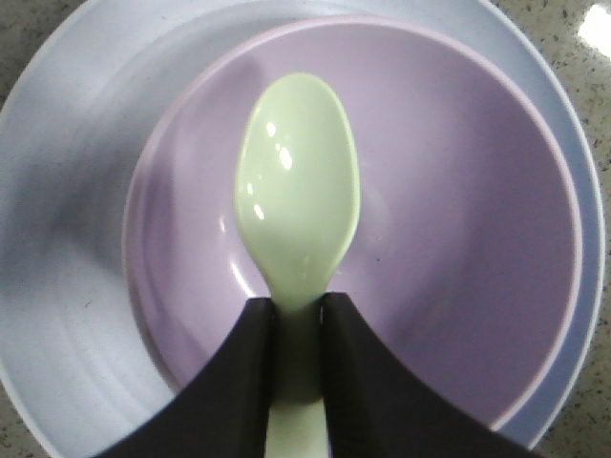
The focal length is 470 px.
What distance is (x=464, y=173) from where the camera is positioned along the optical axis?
173mm

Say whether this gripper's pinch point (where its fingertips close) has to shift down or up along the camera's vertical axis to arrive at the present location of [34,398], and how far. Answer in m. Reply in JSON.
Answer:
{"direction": "down", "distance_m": 0.033}

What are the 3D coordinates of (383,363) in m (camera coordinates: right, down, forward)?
(0.016, 0.028, 0.085)

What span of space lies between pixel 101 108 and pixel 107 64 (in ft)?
0.05

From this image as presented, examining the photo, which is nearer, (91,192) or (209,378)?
(209,378)

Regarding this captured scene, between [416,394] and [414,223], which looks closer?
[416,394]

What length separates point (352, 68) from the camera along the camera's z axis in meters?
0.17

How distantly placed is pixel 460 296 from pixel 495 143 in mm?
56

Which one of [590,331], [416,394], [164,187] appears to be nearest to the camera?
[416,394]

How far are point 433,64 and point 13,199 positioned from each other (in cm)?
14.8

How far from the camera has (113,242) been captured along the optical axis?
0.571ft

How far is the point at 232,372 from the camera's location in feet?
0.27

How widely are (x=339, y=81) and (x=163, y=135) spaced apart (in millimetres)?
67

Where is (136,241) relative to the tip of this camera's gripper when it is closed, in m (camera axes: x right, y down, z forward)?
(-0.047, -0.020, 0.018)

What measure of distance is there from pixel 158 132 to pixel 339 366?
0.09 m

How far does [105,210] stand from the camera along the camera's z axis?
0.17 m

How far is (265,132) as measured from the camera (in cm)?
12.8

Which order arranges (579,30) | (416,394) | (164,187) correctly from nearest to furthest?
(416,394), (164,187), (579,30)

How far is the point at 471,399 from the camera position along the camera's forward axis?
15.4 centimetres

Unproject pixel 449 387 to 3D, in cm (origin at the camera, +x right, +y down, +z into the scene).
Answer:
(5.2, 6.1, 16.2)

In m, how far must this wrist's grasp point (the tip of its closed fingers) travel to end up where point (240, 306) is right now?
0.06

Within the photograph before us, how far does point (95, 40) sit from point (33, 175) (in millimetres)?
51

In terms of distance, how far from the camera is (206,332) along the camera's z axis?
158mm

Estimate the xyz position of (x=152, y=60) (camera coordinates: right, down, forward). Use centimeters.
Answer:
(-5.2, -5.4, 17.2)

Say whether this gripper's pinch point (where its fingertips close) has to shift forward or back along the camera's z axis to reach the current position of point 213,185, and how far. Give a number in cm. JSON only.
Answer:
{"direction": "forward", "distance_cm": 4.6}

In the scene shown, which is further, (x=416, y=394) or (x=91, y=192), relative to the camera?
(x=91, y=192)

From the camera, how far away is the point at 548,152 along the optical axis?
0.15 meters
